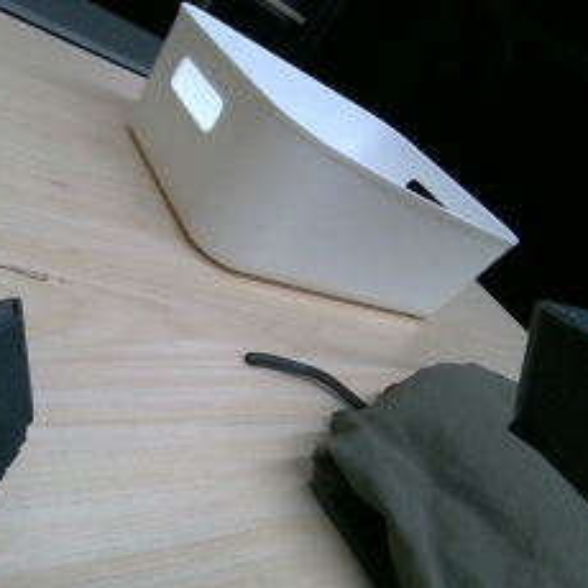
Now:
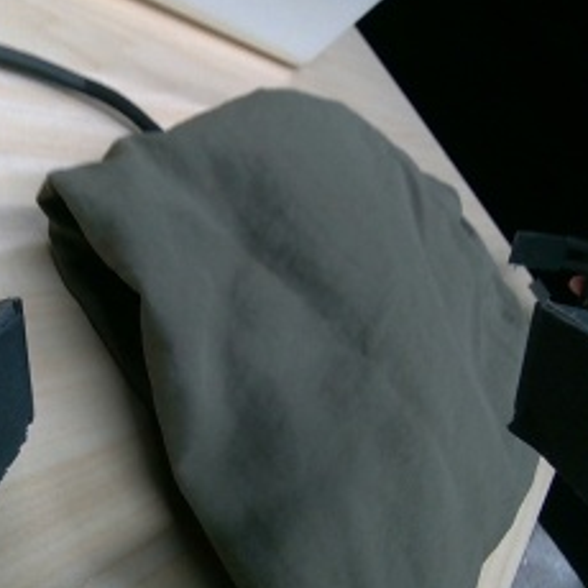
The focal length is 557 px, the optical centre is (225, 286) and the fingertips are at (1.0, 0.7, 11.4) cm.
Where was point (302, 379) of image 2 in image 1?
[493, 575]
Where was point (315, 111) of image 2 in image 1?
[462, 377]
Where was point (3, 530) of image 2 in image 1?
out of view
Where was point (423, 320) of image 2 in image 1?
[574, 536]
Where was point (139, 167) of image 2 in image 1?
[369, 435]
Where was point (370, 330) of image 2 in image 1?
[532, 542]
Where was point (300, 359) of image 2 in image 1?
[488, 561]
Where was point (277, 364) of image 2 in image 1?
[474, 564]
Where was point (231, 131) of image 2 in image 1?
[414, 403]
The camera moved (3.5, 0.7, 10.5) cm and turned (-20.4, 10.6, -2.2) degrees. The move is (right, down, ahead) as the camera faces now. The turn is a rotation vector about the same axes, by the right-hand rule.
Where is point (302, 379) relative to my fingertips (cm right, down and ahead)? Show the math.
In image 1: (493, 575)
Lens distortion: small
Corrected for the turn = (493, 575) rotated by (20.4, -10.6, 2.2) degrees = (348, 351)
Parallax in x = 348 - 302 = 46 px
Pixels from centre = 348 - 225 = 123 px
Depth = (focal length · move right - pixels from centre · move ahead) / parallax = (557 · 3.5 - 123 · 10.5) / 46 = (1949.5 - 1291.5) / 46 = 658 / 46 = 14.3 cm
Right of the camera = (x - centre x) · depth / focal length = (302 - 225) · 14.3 / 557 = 2.0 cm
Down from the camera = (y - centre y) · depth / focal length = (379 - 286) · 14.3 / 557 = 2.4 cm
From the fingertips = (right, down, depth) - fingertips = (2.0, 2.4, 14.3) - (1.0, 0.7, 11.4) = (1.0, 1.7, 2.9) cm
Would closing now pinch that exact spot? no
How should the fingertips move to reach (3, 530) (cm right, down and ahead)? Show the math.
In image 1: out of view, so can't triangulate
Depth ≈ 10.2 cm
Right of the camera = (x - centre x) · depth / focal length = (3 - 225) · 10.2 / 557 = -4.1 cm
Down from the camera = (y - centre y) · depth / focal length = (530 - 286) · 10.2 / 557 = 4.5 cm
From the fingertips = (right, down, depth) - fingertips = (-4.1, 4.5, 10.2) - (1.0, 0.7, 11.4) = (-5.1, 3.8, -1.2) cm
Would closing now pinch that exact spot? no
